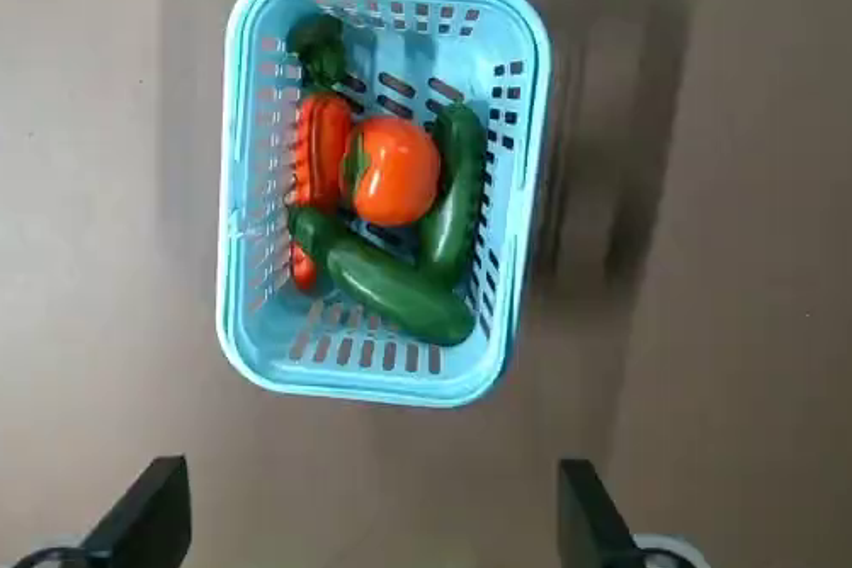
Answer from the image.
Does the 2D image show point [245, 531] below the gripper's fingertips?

Yes.

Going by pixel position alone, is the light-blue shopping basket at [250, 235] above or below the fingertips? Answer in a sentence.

The light-blue shopping basket at [250, 235] appears above the fingertips in the image.

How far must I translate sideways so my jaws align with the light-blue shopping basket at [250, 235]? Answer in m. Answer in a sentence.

Lining my fingers up with the light-blue shopping basket at [250, 235] takes a sideways move of 0.104 m to the left.

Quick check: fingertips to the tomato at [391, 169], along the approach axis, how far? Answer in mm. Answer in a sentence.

Only counting the approach direction, the tomato at [391, 169] is forward of the fingertip plane by 333 mm.

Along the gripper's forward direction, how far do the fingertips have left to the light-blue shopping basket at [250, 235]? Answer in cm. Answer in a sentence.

The along-axis distance from the fingertips to the light-blue shopping basket at [250, 235] works out to 29.8 cm.

